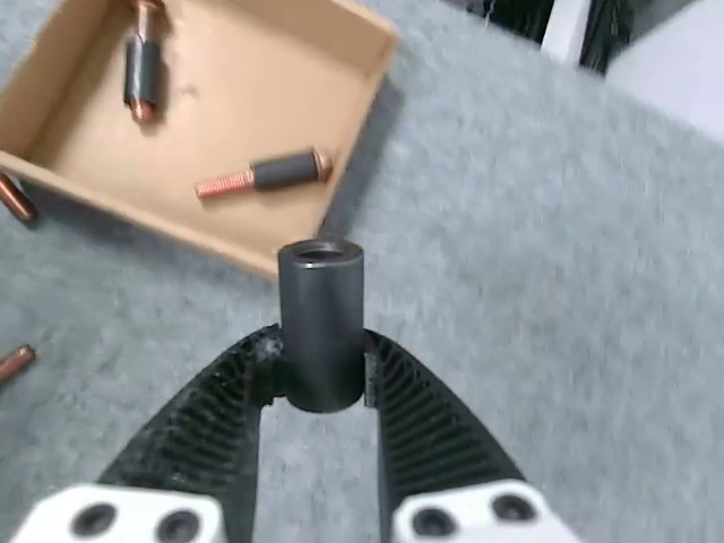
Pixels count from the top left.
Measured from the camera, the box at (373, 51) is 28.4 centimetres away.
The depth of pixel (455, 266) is 30.3 centimetres.
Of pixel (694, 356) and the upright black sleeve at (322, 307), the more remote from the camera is pixel (694, 356).
